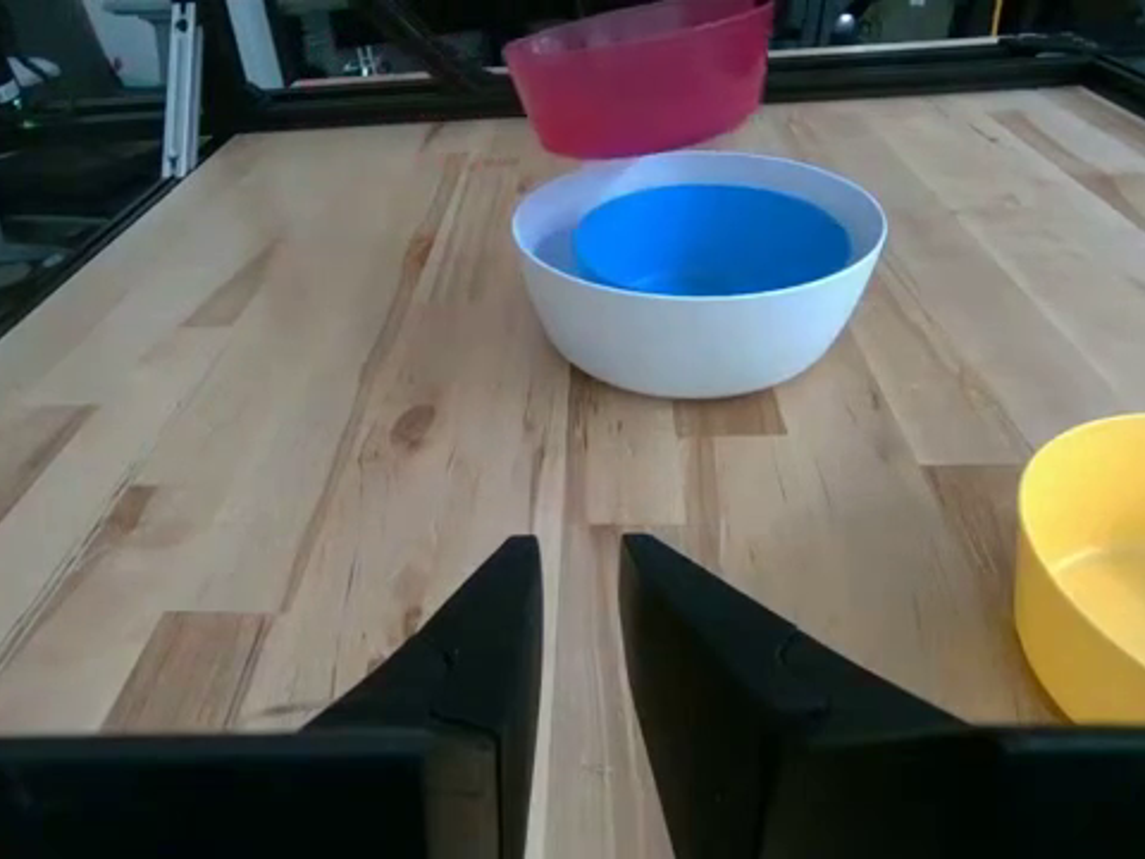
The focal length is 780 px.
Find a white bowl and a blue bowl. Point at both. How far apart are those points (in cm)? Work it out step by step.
White bowl: pixel (695, 347), depth: about 30.2 cm
Blue bowl: pixel (678, 239), depth: about 40.2 cm
Gap in the image plane: about 6.9 cm
Depth gap = 40.2 - 30.2 = 10.0 cm
Straight-line distance = sqrt(gap in the image plane^2 + depth gap^2) = sqrt(6.9^2 + 10.0^2) = 12.1 cm
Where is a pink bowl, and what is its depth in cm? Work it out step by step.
Position in the image: (640, 79)
Edge pixels: (522, 104), (766, 55)
Apparent size = sqrt((766 - 522)^2 + (104 - 55)^2) = 249 px
Actual size: about 10.2 cm
Distance = focal length * actual size / apparent size = 780 * 10.2 / 249 = 32.0 cm
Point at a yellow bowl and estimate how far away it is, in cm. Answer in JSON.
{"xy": [1139, 569], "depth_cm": 24.2}
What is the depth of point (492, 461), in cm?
31.5
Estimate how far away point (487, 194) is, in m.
0.554
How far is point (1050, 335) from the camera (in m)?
0.354
